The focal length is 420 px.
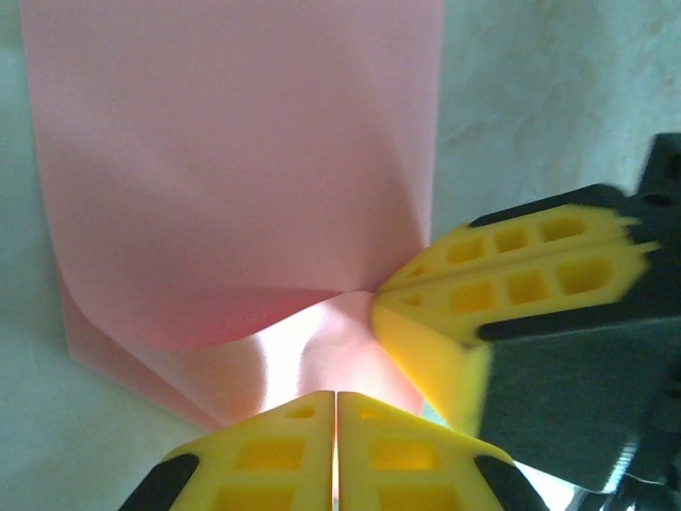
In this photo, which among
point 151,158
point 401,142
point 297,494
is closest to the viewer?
point 297,494

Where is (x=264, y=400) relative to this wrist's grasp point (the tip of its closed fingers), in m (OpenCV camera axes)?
(-0.018, 0.000, 0.008)

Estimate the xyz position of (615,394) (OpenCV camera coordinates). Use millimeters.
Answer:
(56, 27, 82)

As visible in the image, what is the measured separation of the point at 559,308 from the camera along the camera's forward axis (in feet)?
0.27

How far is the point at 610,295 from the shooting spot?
0.261 feet

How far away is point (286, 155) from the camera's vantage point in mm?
95

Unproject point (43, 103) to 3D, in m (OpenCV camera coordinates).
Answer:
(-0.046, -0.024, 0.065)

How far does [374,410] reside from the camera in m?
0.08

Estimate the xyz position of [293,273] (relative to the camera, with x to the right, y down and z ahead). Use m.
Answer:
(-0.010, 0.003, 0.101)

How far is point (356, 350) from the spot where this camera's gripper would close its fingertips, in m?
0.03

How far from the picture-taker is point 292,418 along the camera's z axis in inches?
3.05

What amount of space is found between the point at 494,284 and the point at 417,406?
0.06m

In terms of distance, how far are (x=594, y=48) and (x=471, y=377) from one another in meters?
0.18

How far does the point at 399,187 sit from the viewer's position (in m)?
0.12

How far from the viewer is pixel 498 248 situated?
0.11m

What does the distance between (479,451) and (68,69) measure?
0.09 meters

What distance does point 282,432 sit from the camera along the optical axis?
7.2 cm

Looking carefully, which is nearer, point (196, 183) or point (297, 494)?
point (297, 494)

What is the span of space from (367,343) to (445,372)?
3.1cm

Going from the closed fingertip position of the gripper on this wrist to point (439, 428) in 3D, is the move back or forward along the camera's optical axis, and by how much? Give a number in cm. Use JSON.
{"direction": "back", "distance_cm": 2.0}

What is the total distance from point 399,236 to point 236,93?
0.201 ft

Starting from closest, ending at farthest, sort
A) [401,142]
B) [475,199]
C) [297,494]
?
[297,494]
[401,142]
[475,199]

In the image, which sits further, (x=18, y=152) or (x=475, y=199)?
(x=475, y=199)

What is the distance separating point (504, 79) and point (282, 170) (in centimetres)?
9.8

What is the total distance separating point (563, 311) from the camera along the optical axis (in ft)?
0.27

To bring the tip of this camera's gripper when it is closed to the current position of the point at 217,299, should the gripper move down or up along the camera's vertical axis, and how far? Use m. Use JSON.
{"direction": "up", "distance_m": 0.026}

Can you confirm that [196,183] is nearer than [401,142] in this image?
Yes
